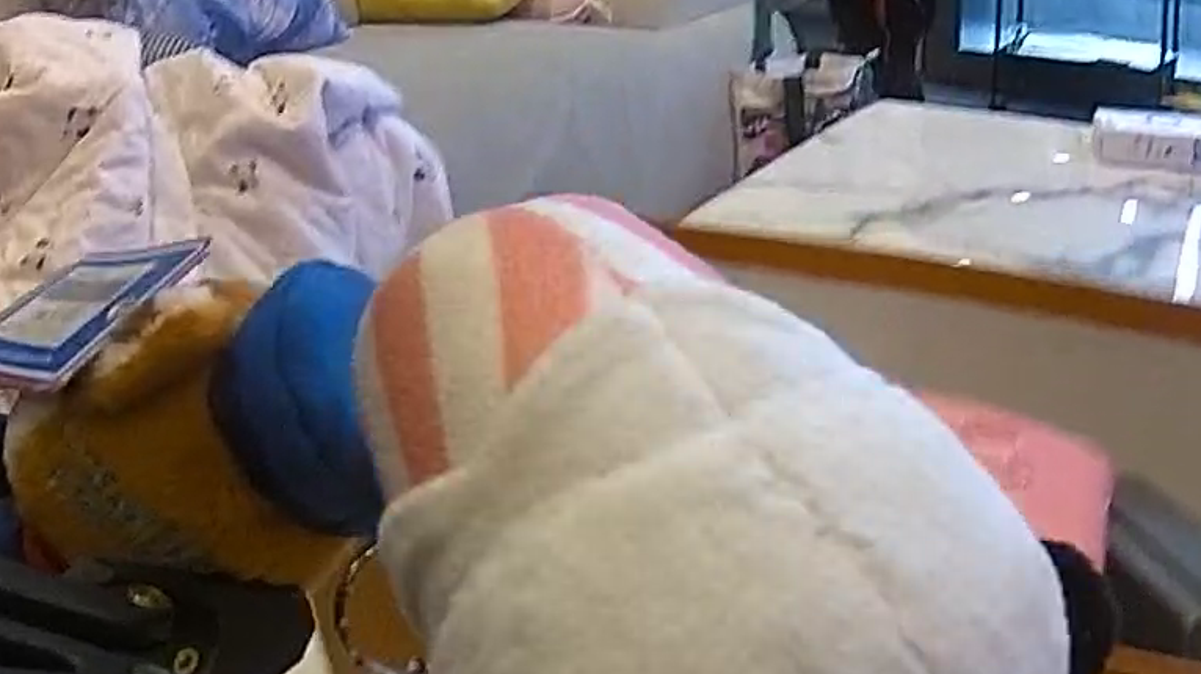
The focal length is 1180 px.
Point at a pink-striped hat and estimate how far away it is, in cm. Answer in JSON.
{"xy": [504, 325], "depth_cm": 11.9}
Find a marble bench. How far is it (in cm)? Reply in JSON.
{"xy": [1165, 209], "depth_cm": 86.8}
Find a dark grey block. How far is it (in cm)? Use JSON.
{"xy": [1192, 602], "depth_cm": 31.6}
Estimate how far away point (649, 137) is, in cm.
152.7
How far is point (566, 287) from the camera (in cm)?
12.0
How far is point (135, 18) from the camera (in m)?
1.26
